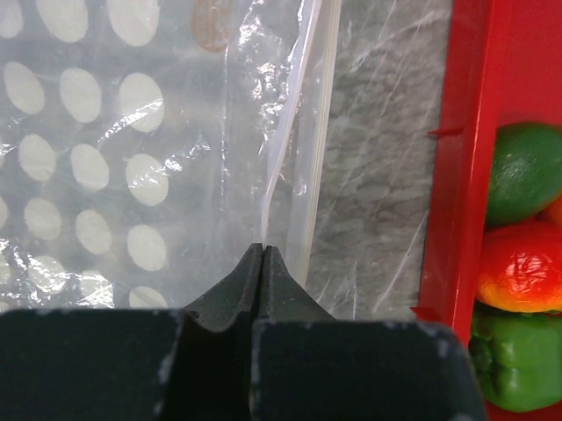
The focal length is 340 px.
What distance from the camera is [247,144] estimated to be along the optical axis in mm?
265

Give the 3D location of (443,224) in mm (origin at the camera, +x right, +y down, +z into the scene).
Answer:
(117, 9, 246)

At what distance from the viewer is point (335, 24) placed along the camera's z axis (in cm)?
25.7

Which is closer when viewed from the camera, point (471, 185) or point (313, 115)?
point (471, 185)

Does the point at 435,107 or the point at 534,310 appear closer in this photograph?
the point at 534,310

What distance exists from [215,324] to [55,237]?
0.847ft

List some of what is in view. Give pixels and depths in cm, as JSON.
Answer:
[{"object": "bag", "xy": [132, 175], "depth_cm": 26.7}, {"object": "zipper", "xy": [320, 132], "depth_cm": 26.9}]

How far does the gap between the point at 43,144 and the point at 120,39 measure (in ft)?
0.32

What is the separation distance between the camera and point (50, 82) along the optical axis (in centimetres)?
25.1

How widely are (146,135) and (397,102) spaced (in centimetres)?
19.9

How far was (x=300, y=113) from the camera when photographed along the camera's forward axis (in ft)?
0.87

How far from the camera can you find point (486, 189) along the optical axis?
0.680 feet

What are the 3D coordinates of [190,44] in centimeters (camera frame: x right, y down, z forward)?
(-6.6, -12.5, 25.3)

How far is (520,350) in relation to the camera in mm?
232

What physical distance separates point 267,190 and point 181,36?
0.13 meters

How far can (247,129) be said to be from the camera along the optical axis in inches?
10.36

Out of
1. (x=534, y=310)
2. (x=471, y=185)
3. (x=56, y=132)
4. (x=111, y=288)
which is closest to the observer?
(x=471, y=185)

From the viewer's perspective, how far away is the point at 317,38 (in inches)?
10.14
